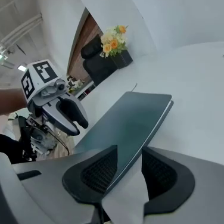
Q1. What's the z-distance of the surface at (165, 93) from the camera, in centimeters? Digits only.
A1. 16.9

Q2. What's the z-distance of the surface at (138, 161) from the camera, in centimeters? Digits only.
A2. 11.5

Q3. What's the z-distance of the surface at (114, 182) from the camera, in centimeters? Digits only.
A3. 10.9

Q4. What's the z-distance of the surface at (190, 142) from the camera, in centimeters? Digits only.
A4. 8.4

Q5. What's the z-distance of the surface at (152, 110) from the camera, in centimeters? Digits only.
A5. 14.7

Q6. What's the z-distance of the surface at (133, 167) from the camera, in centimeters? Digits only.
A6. 11.3

